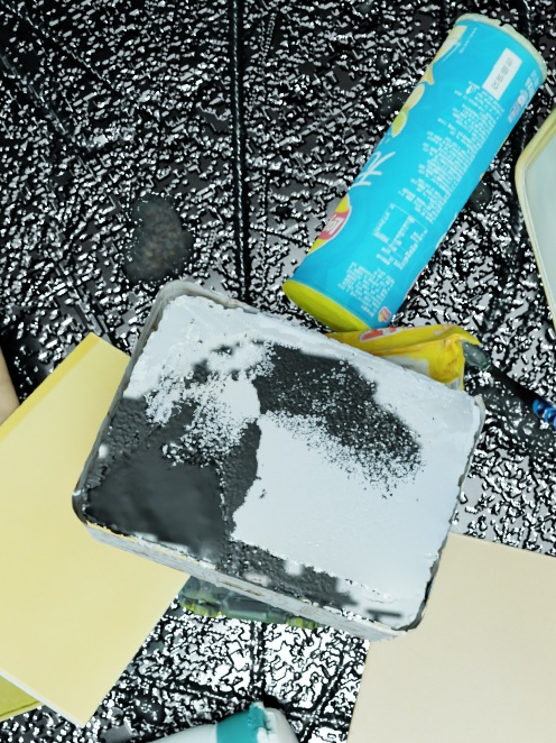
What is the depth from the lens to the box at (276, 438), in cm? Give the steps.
Edge pixels: (114, 396), (451, 527)
Physical span across the line of sight ≈ 19.8 cm
Span in the image = √((451 − 114)² + (527 − 396)²) = 362 px
Focal length ≈ 1030 px
Distance = focal length × physical span / span in the image = 1030 × 19.8 / 362 = 56.3 cm
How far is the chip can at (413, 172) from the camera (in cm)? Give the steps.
Edge pixels: (516, 31), (323, 325)
Physical span across the line of sight ≈ 22.4 cm
Span in the image = √((516 − 323)² + (325 − 31)²) = 352 px
Distance = focal length × physical span / span in the image = 1030 × 22.4 / 352 = 65.5 cm
